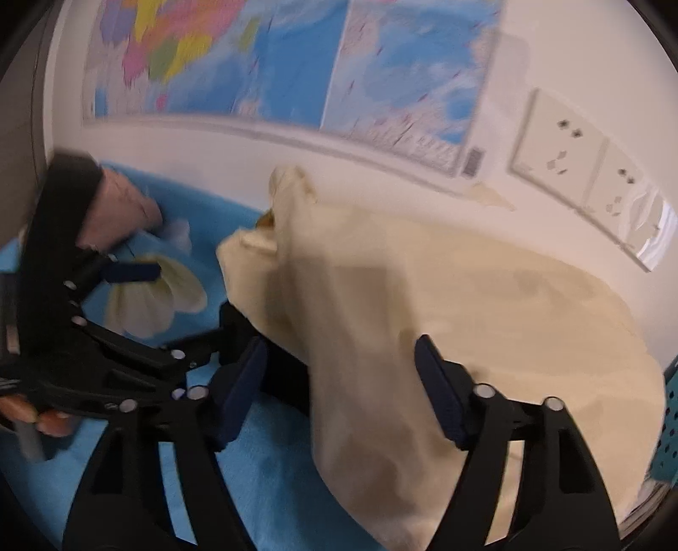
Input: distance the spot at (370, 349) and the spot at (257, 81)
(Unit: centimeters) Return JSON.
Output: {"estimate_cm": 25.5}
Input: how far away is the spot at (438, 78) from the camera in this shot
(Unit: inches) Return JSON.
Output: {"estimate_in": 5.6}
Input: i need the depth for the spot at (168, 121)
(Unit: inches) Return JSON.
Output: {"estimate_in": 10.0}
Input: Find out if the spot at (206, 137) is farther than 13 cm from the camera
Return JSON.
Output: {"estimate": true}
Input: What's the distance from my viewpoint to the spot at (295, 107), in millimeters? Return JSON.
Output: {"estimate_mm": 199}
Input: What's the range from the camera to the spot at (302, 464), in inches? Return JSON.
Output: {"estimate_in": 5.6}
